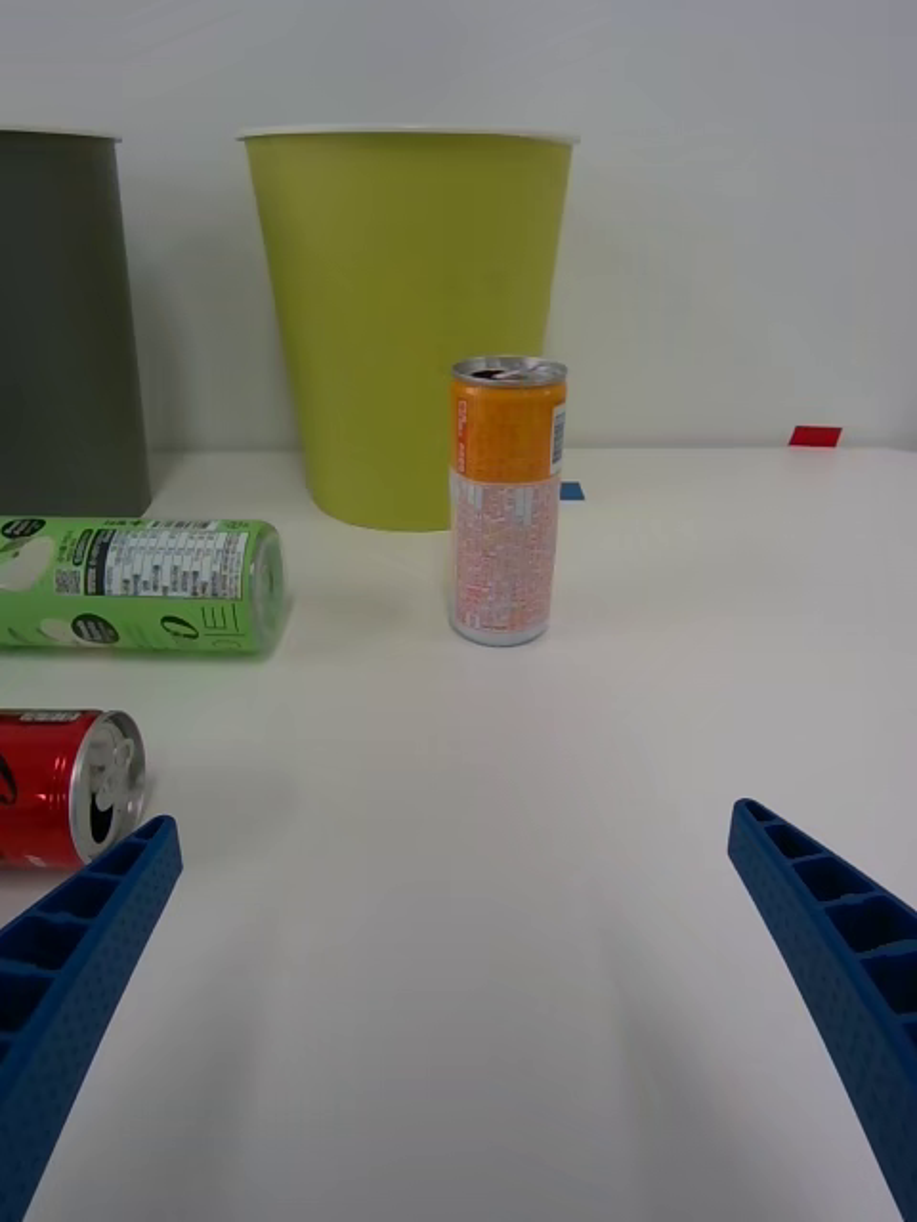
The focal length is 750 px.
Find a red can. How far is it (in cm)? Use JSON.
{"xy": [69, 785], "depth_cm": 22.9}
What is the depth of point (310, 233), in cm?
40.8
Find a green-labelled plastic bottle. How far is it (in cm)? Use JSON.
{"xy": [144, 583], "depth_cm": 33.6}
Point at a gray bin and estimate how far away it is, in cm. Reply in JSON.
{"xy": [69, 325], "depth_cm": 42.9}
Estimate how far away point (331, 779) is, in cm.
29.7
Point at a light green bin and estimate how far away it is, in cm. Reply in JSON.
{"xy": [413, 325], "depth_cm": 42.5}
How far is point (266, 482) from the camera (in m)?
0.58
